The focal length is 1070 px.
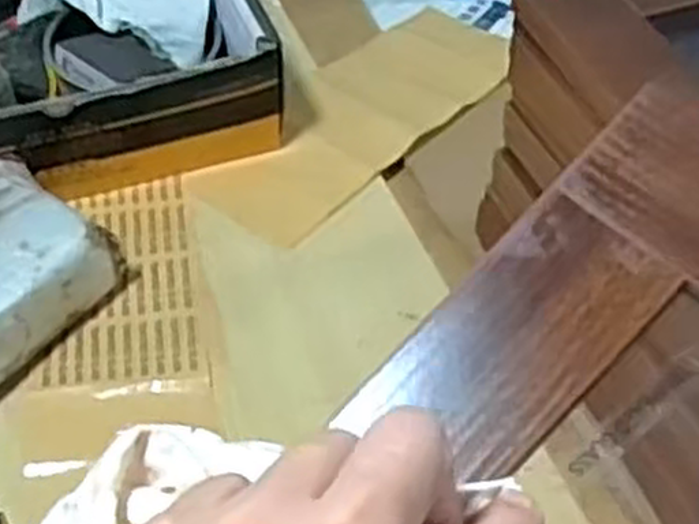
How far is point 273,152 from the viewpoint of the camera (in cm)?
76.3

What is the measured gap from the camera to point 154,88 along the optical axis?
67.2cm

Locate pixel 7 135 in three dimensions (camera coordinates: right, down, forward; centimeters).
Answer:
(-21.6, -8.0, 66.0)

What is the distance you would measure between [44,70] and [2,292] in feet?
0.729

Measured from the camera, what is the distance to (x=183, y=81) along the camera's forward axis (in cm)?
67.6

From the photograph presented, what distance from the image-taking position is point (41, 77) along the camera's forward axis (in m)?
0.757

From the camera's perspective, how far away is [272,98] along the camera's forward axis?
74.4 centimetres

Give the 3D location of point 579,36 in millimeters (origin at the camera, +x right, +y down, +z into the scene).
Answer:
(107, -106, 521)

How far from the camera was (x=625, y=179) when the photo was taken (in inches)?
12.73

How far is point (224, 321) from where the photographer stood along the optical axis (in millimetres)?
654

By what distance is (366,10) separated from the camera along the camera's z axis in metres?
0.906

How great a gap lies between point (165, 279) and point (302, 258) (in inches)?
3.57

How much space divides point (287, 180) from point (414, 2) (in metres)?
0.252

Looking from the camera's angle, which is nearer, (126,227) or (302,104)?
(126,227)

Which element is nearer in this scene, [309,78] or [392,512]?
[392,512]

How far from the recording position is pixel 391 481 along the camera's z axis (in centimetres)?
23.9

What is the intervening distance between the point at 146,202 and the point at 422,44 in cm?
27.5

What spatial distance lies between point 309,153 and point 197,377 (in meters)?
0.197

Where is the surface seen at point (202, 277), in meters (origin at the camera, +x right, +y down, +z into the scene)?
(-0.095, 0.010, 0.685)

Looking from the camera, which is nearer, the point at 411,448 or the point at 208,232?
the point at 411,448

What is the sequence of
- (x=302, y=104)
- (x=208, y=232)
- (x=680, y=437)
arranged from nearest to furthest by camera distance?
(x=680, y=437), (x=208, y=232), (x=302, y=104)

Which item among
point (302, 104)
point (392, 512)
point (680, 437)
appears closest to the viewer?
point (392, 512)

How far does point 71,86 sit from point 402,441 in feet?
1.826
